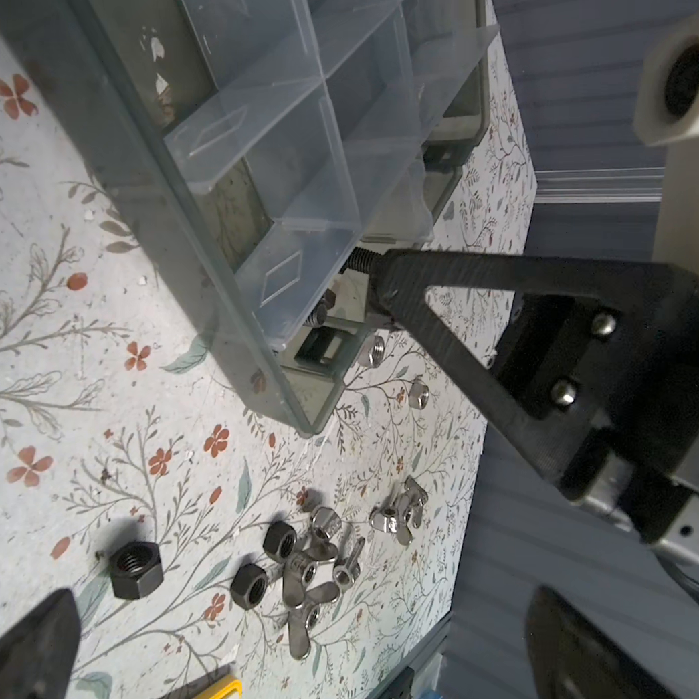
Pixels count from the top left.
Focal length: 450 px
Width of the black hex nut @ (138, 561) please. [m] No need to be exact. 0.02 metres
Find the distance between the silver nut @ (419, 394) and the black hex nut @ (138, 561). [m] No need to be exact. 0.32 metres
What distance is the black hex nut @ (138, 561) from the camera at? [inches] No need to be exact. 8 inches
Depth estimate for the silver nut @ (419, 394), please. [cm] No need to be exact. 45 centimetres
